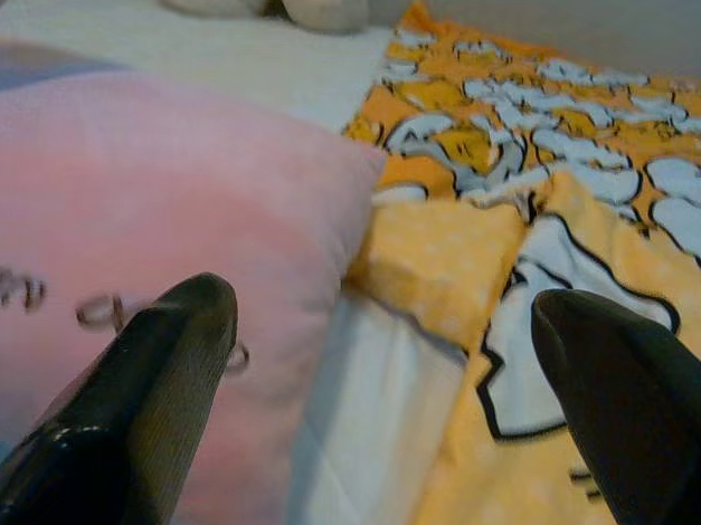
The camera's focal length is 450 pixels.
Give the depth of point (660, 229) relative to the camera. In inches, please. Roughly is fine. 18 inches.
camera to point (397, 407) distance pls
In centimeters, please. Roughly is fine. 28 centimeters.
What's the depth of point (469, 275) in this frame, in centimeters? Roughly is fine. 31 centimeters.
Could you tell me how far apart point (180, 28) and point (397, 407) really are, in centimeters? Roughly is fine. 94 centimeters.
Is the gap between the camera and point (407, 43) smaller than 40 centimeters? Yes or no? No.
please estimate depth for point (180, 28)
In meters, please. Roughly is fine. 0.92 meters.
